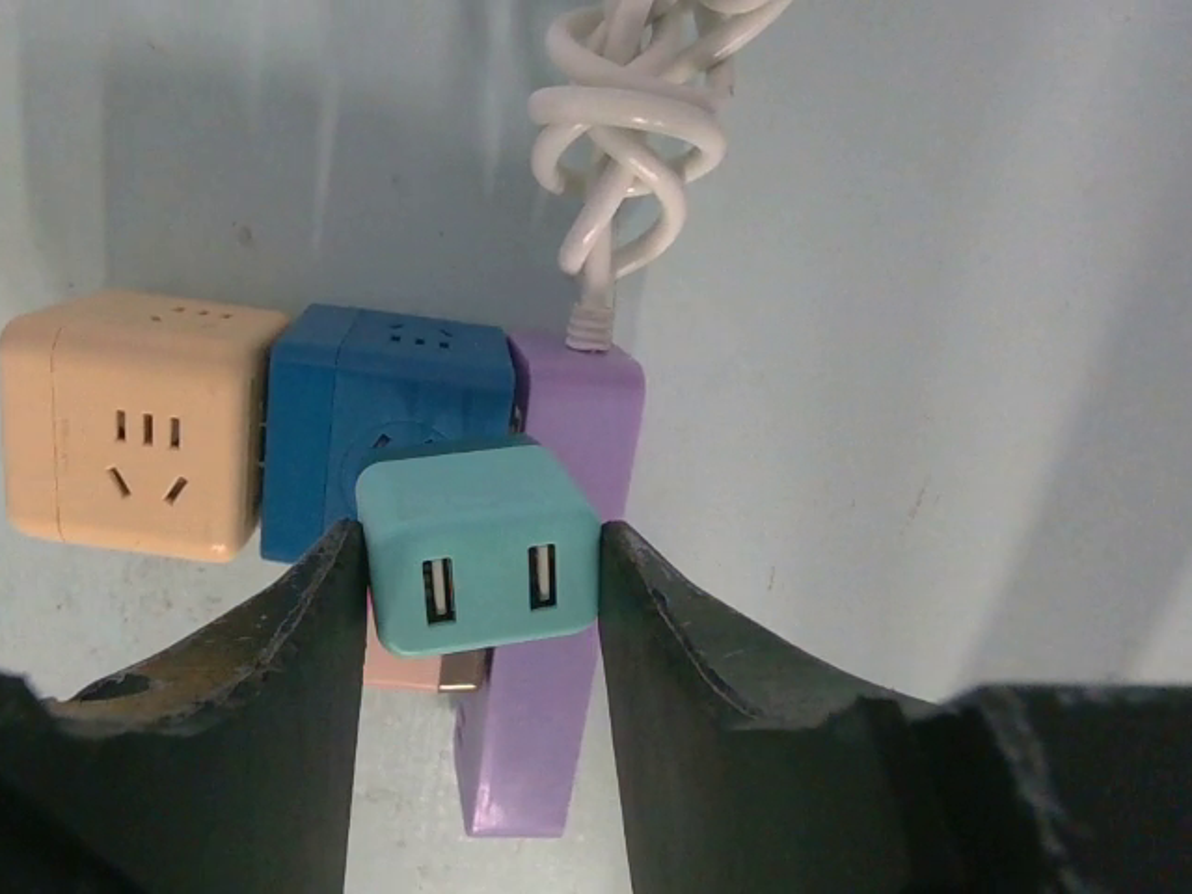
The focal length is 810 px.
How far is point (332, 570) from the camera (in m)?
0.12
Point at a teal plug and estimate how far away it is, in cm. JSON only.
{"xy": [474, 511], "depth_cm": 13.9}
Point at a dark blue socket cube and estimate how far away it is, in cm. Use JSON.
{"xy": [386, 380], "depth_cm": 19.2}
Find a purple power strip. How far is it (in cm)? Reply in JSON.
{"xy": [578, 390], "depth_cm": 20.5}
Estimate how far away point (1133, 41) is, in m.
0.23
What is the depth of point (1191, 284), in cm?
26.2
